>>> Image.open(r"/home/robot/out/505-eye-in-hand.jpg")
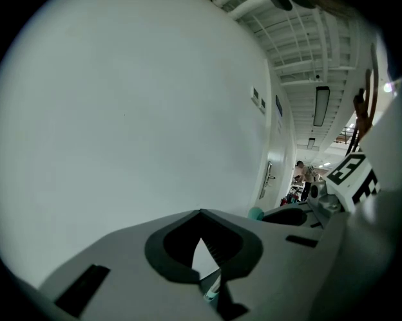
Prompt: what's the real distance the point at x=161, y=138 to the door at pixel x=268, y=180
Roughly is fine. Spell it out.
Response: Eighty-nine centimetres

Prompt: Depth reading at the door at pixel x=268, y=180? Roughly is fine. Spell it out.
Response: Seventy-four centimetres

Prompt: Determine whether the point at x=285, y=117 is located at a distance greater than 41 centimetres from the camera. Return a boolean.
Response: True

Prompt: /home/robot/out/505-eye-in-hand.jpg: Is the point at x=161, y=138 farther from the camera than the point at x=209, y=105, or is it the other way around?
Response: The point at x=209, y=105

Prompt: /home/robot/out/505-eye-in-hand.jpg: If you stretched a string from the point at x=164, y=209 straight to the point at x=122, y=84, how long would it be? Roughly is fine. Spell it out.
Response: Thirty-two centimetres

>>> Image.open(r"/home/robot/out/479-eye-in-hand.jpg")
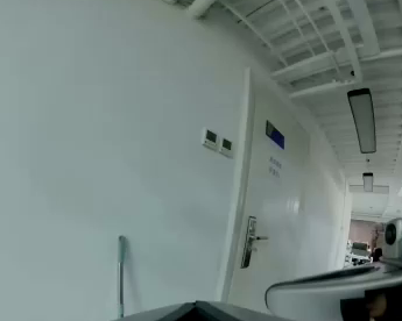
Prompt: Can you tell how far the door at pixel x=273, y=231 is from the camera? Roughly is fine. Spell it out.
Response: One hundred fifteen centimetres

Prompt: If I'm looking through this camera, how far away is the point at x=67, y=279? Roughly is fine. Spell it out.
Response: Thirty-nine centimetres

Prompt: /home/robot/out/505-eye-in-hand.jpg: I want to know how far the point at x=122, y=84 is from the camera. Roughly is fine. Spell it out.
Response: Fourteen centimetres

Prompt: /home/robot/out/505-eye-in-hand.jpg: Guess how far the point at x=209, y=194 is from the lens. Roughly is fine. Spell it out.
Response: Thirty-four centimetres

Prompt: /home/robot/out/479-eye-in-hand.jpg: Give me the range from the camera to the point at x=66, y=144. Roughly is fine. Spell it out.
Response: Forty-nine centimetres

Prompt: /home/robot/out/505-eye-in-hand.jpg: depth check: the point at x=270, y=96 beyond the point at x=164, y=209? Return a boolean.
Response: True

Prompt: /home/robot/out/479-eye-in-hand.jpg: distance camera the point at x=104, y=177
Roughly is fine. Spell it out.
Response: Fifty-five centimetres

